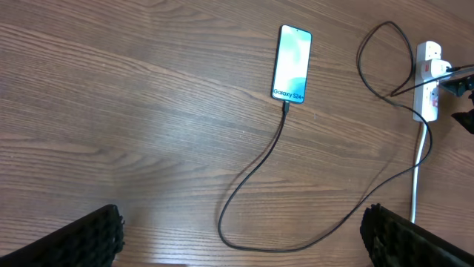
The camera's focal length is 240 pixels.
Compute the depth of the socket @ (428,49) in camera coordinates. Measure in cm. Approximately 61.1 cm.
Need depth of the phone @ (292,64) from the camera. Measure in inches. Approximately 19.7 in.
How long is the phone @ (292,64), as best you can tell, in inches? Approximately 6.1 in.
